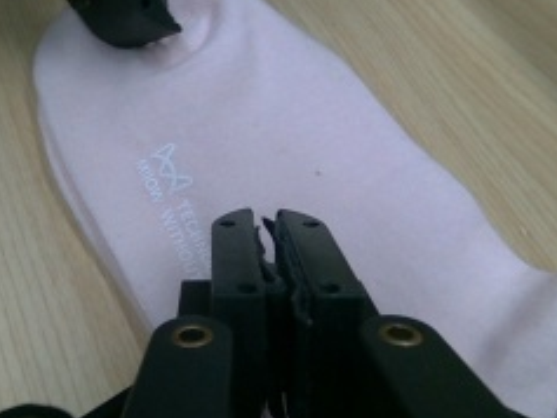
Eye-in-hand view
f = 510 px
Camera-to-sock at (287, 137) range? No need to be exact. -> around 5 inches
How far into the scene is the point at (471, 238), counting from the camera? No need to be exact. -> around 5 inches
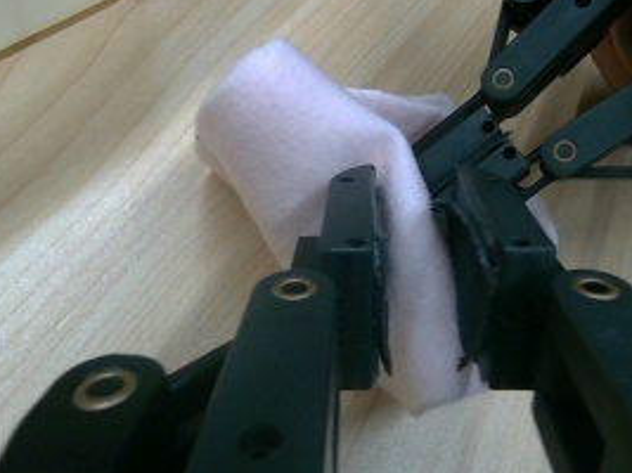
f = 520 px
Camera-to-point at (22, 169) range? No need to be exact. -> around 5 inches
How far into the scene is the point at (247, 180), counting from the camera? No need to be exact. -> around 4 inches
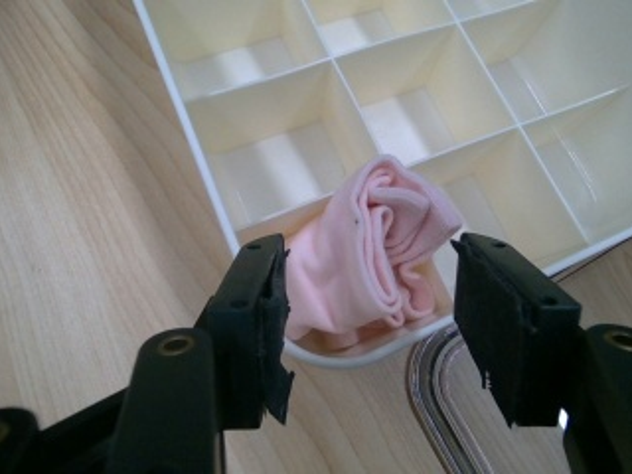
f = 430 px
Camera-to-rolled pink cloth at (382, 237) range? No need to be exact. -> around 6 inches
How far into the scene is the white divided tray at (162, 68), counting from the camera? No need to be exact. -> around 6 inches
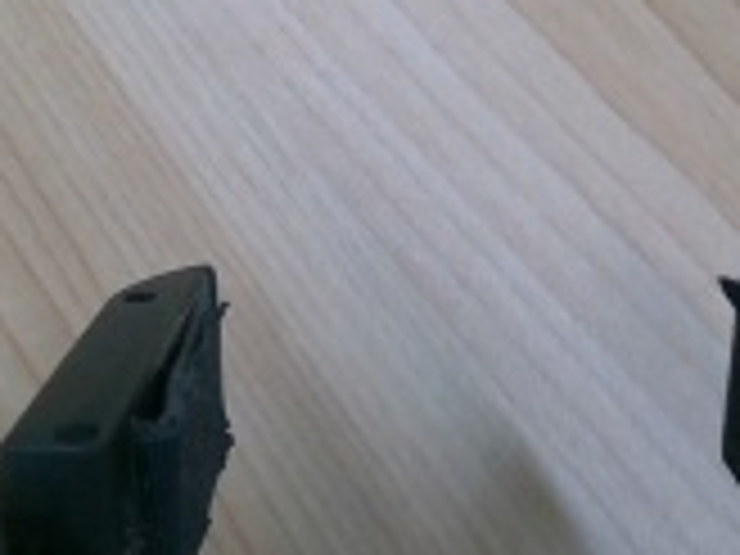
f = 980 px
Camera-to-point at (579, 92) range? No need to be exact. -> around 6 inches
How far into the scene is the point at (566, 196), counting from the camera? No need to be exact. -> around 6 inches
